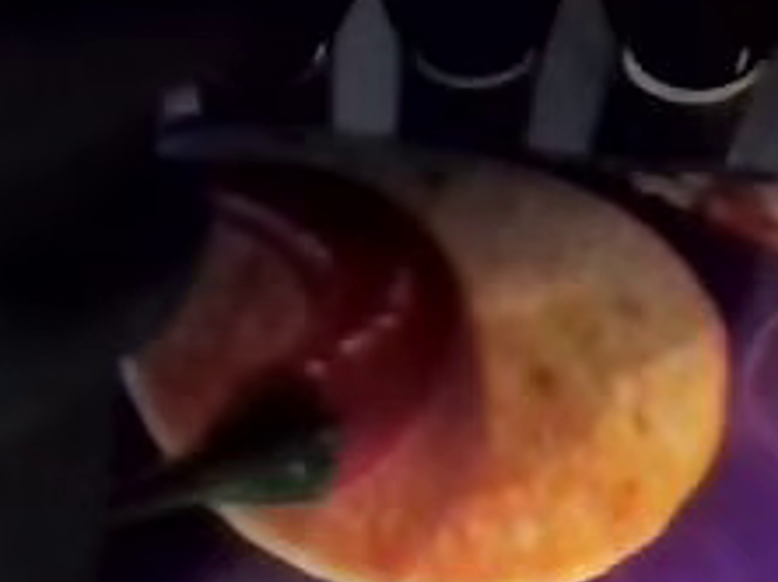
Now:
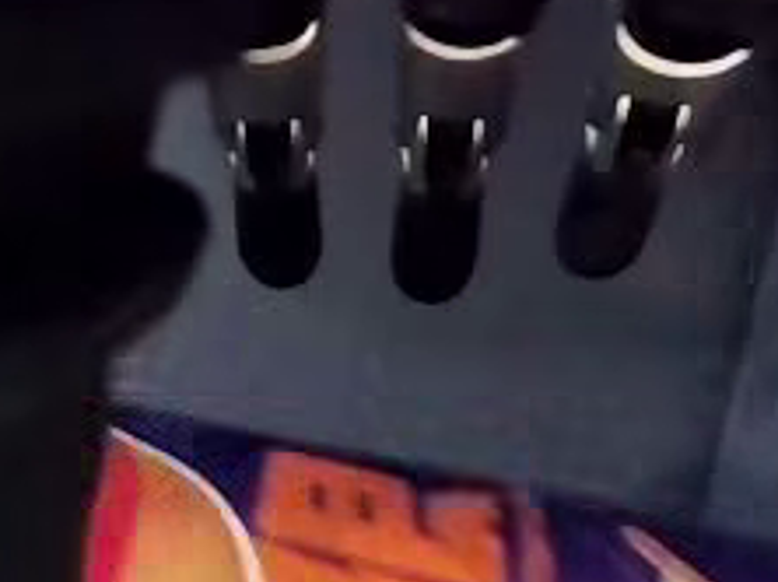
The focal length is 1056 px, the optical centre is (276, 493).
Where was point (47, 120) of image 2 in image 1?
on the gripper
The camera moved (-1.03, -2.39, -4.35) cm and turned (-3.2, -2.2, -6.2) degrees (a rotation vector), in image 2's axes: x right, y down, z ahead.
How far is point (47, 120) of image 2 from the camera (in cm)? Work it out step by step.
Same point in image 1: it moves with the camera, so can't triangulate
Depth by eye ≈ 4.8 cm
